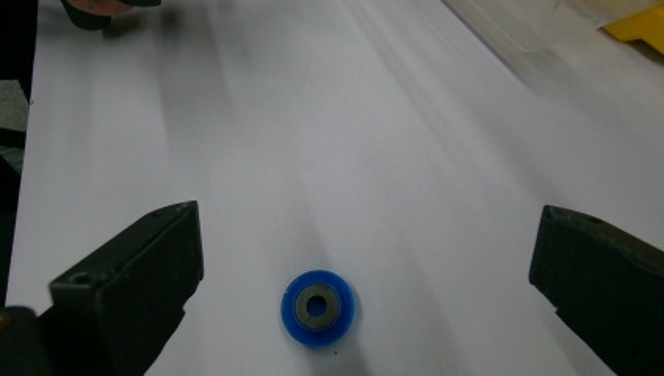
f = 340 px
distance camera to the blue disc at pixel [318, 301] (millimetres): 140
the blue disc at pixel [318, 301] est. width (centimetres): 2.9
